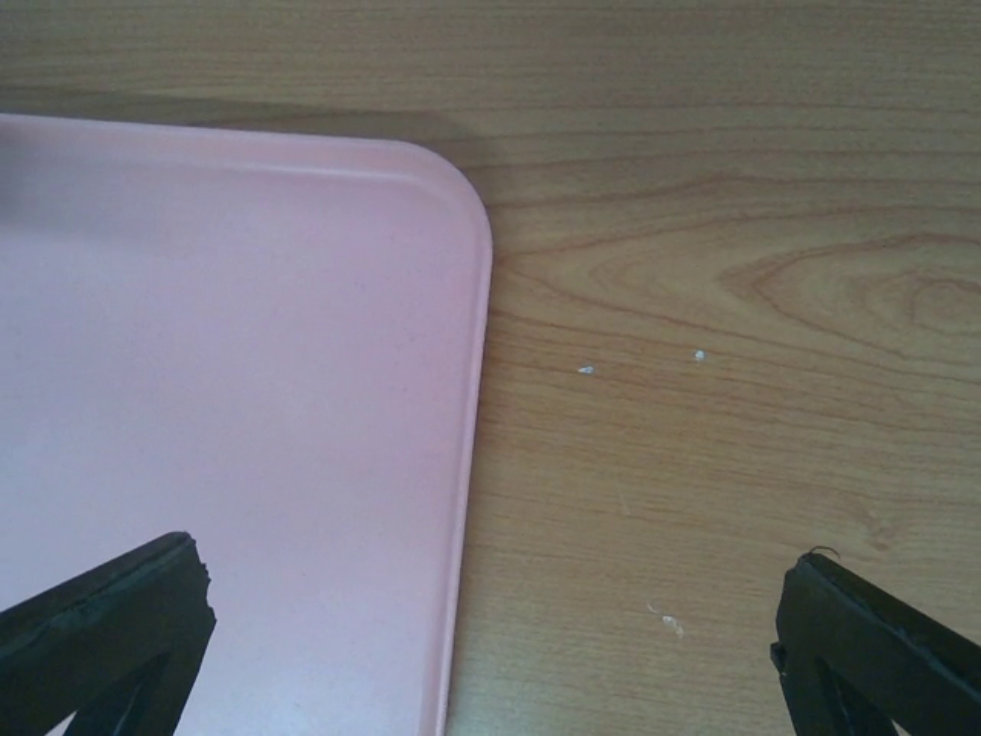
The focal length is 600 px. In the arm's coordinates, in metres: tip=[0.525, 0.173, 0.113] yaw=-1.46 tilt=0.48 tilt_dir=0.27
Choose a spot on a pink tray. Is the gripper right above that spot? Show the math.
Pink tray: at (242, 315)
Where the gripper would land: (524, 481)
Offset right in the picture ≈ -0.094 m
Offset up in the picture ≈ 0.054 m
Picture right, in the arm's axes = (cos(yaw), sin(yaw)) = (cos(-1.46), sin(-1.46)) = (0.111, -0.994)
Picture up, in the arm's axes = (-sin(yaw), cos(yaw)) = (0.994, 0.111)
Move = offset right * picture right + offset up * picture up = -0.094 * (0.111, -0.994) + 0.054 * (0.994, 0.111) = (0.043, 0.099) m
Goal = tip + move = (0.525, 0.173) + (0.043, 0.099) = (0.568, 0.272) m
Length of the move = sqrt(0.043^2 + 0.099^2) = 0.108 m
Lined up (within 0.02 m)? 0.108 >= 0.02, so no
